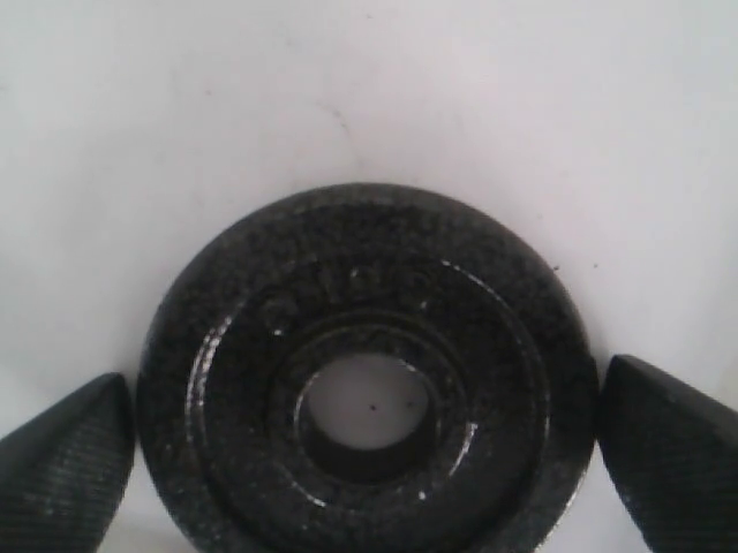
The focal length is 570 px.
depth from camera for the black plate at 497,345
I need it in m. 0.109
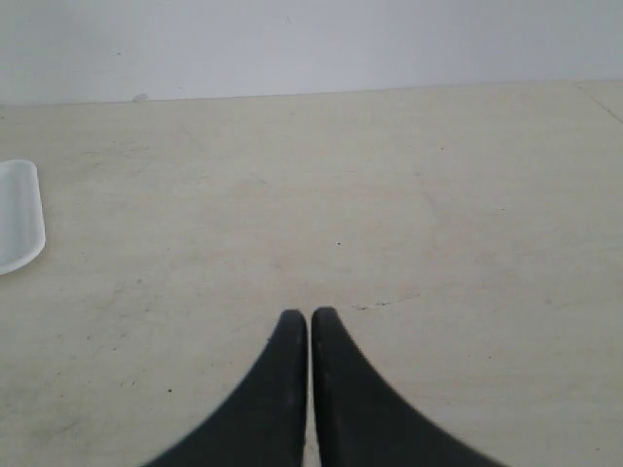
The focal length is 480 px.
depth from camera for the tray at 18,219
I need it in m. 0.442
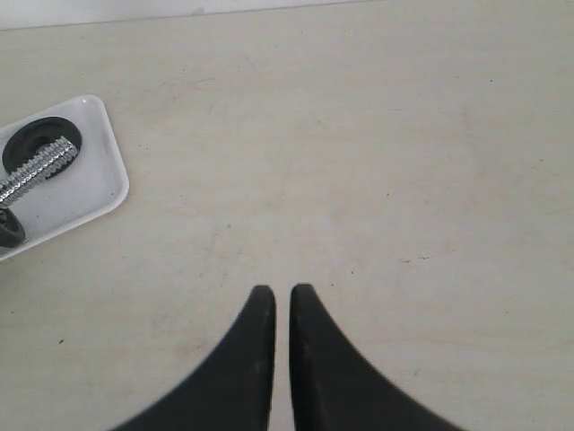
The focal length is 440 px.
depth from camera for the plate at 28,142
I need it in m. 0.536
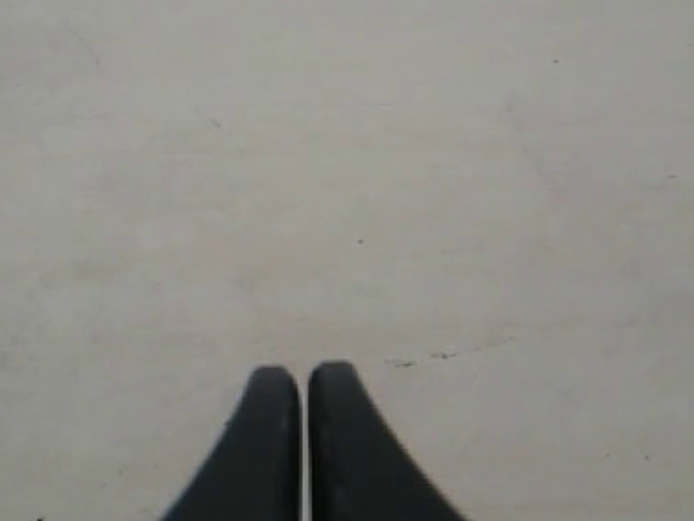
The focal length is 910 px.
depth from camera for point 351,198
I need it in m. 0.418
